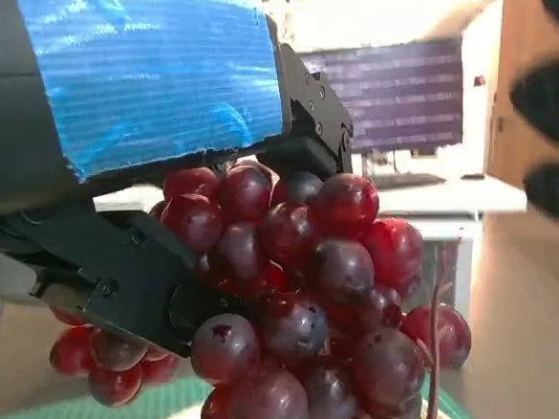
Pixel (397, 203) or pixel (185, 411), which one's closer? Tell me briefly. -> Should be pixel (185, 411).
What depth would a depth sensor at the camera report for pixel (421, 94)? I need it in m. Tell me briefly. -> That's 1.23 meters.
Camera-to-pixel (335, 62) range? I need it in m. Tell me briefly. -> It's 1.22 meters away.
